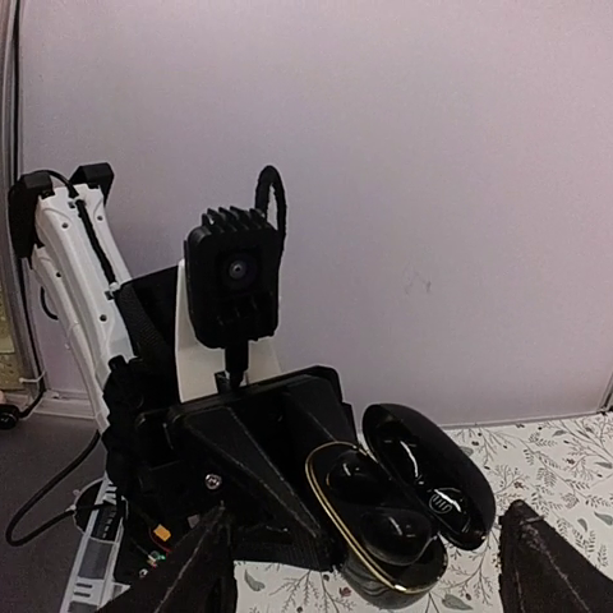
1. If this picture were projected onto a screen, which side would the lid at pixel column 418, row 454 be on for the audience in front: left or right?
Right.
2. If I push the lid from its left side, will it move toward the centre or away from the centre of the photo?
Away from the centre.
